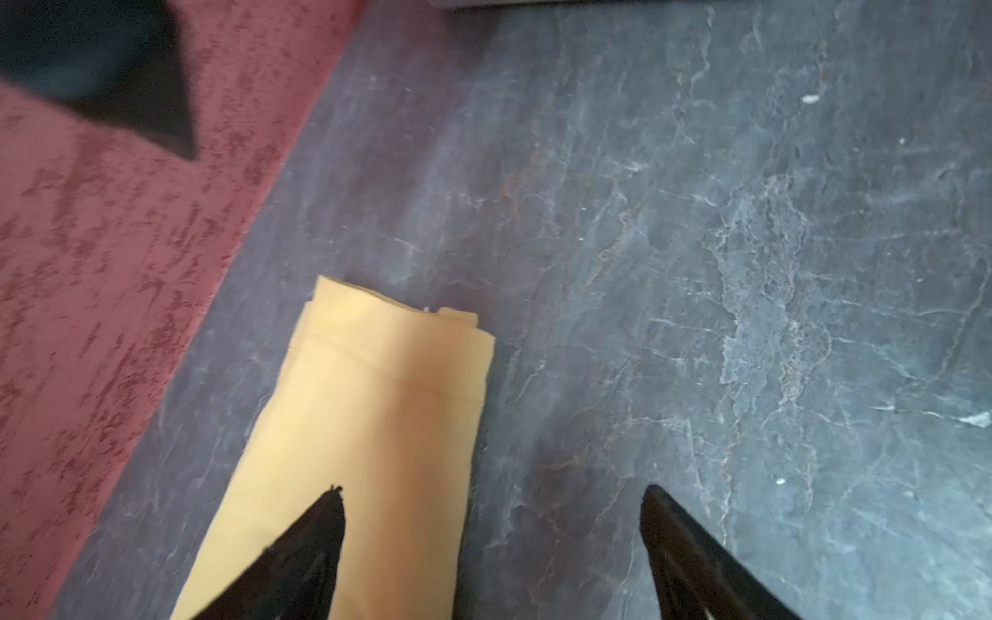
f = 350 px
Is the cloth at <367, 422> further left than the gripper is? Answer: Yes.
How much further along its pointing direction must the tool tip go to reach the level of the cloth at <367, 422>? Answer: Approximately 4.0 inches.
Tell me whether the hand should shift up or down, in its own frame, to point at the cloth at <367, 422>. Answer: Down.
